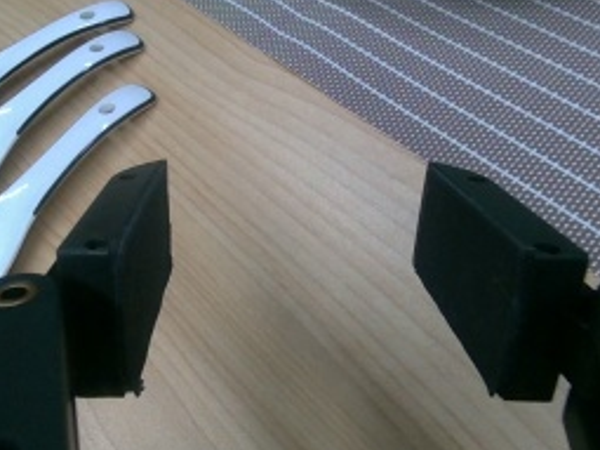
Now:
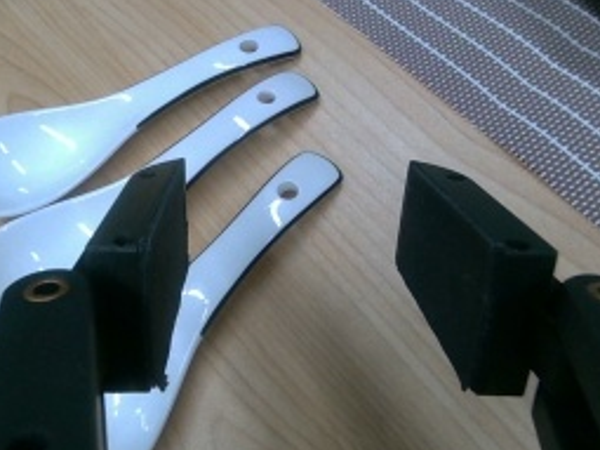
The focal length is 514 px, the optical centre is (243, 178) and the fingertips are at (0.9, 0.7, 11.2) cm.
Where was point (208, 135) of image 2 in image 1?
[50, 79]
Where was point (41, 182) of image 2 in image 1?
out of view
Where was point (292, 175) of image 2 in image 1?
[113, 98]
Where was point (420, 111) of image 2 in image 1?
[220, 46]
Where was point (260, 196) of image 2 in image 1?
[86, 115]
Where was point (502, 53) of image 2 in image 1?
out of view
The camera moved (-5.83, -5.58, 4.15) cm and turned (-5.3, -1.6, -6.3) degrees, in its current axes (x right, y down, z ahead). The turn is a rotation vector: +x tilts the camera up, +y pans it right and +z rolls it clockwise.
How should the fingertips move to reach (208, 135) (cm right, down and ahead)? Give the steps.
In image 1: (50, 79)
Lens distortion: small
Without the rotation = (50, 79) rotated by (5.3, 1.6, 6.3) degrees = (77, 10)
Shift in x = 77 - 208 = -131 px
Pixels from centre = 77 - 243 = -166 px
Depth = (focal length · move right - pixels from centre · move ahead) / shift = (514 · (-5.83) - (-166) · 4.15) / (-131) = (-2996.62 - (-688.9)) / (-131) = -2307.72 / (-131) = 17.6 cm
Right of the camera = (x - centre x) · depth / focal length = (208 - 243) · 17.6 / 514 = -1.2 cm
Down from the camera = (y - centre y) · depth / focal length = (135 - 178) · 17.6 / 514 = -1.5 cm
Offset = (right, down, depth) - fingertips = (-1.2, -1.5, 17.6) - (0.9, 0.7, 11.2) = (-2.1, -2.2, 6.4) cm
Is that point where the fingertips would close? no
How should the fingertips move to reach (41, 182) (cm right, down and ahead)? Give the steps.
In image 1: out of view, so can't triangulate
Estimated depth ≈ 17.4 cm
Right of the camera = (x - centre x) · depth / focal length = (41 - 243) · 17.4 / 514 = -6.8 cm
Down from the camera = (y - centre y) · depth / focal length = (182 - 178) · 17.4 / 514 = 0.1 cm
Offset = (right, down, depth) - fingertips = (-6.8, 0.1, 17.4) - (0.9, 0.7, 11.2) = (-7.7, -0.6, 6.2) cm
Is that point where the fingertips would close? no
